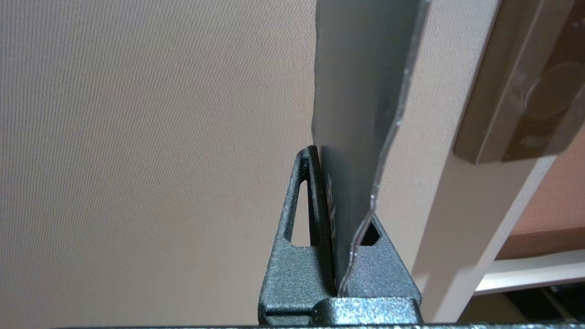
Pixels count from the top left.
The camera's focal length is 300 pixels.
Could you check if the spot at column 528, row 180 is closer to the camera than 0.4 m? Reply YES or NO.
YES.

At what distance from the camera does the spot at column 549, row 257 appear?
Looks like 604 mm.

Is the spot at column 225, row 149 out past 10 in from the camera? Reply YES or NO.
NO.

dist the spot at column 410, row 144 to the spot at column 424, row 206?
75 mm or so.

